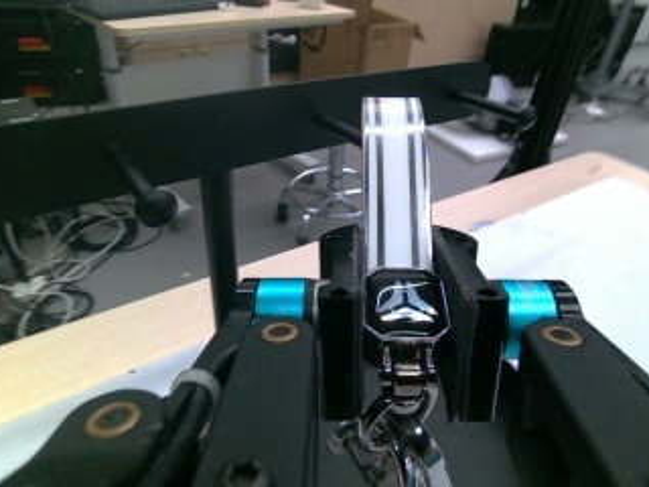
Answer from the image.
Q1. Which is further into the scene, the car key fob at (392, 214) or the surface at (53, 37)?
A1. The surface at (53, 37), it's more distant.

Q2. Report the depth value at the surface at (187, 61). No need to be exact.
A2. 1.6 meters or so.

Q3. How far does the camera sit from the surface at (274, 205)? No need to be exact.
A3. I'd say 1.7 meters.

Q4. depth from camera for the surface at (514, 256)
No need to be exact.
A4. I'd say 0.4 meters.

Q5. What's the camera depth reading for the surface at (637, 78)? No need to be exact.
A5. 3.4 meters from the camera.

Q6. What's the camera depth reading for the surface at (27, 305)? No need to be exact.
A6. The camera is 1.2 meters from the surface at (27, 305).

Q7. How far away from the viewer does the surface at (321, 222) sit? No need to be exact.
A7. That's 1.5 meters.

